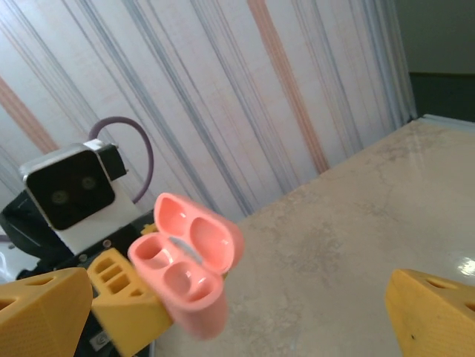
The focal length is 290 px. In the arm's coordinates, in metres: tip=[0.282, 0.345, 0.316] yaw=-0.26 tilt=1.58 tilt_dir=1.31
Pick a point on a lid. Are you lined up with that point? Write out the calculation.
Lid: at (183, 219)
Where the gripper would land, going straight down: below the picture
Error right in the picture ≈ -0.030 m
Error up in the picture ≈ 0.052 m
Picture right, in the arm's axes = (cos(yaw), sin(yaw)) = (cos(-0.26), sin(-0.26)) = (0.966, -0.257)
Picture up, in the arm's axes = (-sin(yaw), cos(yaw)) = (0.257, 0.966)
Move = error right * picture right + error up * picture up = -0.030 * (0.966, -0.257) + 0.052 * (0.257, 0.966) = (-0.016, 0.058) m
Target = tip + move = (0.282, 0.345) + (-0.016, 0.058) = (0.266, 0.403) m
Distance to move = sqrt((-0.016)^2 + 0.058^2) = 0.060 m
Lined up (within 0.02 m)? 0.060 >= 0.02, so no
